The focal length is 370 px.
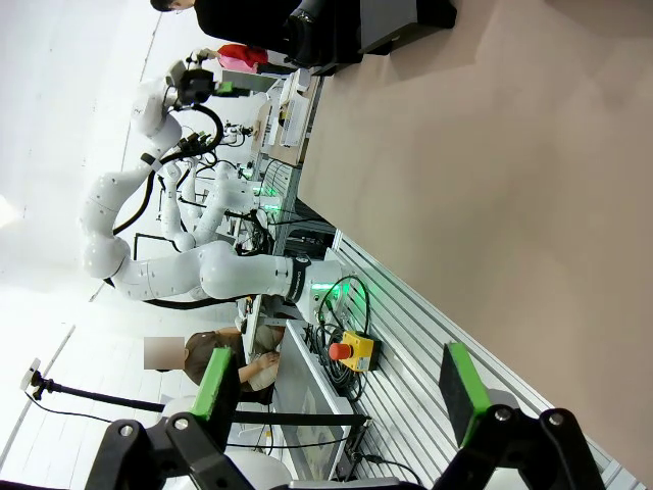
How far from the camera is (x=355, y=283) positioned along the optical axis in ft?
3.138

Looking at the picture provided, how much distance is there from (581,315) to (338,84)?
2.899 feet

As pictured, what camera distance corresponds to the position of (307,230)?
7.119 ft

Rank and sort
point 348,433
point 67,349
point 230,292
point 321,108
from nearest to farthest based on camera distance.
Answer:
point 348,433, point 230,292, point 321,108, point 67,349

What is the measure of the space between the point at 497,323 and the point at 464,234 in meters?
0.114

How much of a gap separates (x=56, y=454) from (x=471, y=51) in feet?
10.258

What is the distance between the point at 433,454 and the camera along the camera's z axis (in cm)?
54.9

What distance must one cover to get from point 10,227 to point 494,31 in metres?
5.547

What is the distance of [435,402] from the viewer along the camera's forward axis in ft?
1.906

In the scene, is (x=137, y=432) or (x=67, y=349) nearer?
(x=137, y=432)

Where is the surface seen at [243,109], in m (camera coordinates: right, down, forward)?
(-0.987, -1.679, 4.045)

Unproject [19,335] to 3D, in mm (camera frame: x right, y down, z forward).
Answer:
(-3135, 844, 2753)

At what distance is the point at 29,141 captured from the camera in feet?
11.443

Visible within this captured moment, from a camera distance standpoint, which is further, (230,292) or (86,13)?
(86,13)

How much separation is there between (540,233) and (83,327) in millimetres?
4129

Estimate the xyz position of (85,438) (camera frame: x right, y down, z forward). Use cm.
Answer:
(-183.7, 141.0, 211.5)

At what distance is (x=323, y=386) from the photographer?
91.2 cm

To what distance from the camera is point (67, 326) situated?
316.5 cm

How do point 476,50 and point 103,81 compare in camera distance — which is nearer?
point 476,50

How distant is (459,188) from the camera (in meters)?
0.413

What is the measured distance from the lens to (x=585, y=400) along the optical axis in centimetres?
21.5

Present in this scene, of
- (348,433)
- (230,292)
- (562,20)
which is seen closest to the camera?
(562,20)

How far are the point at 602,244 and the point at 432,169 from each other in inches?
10.93
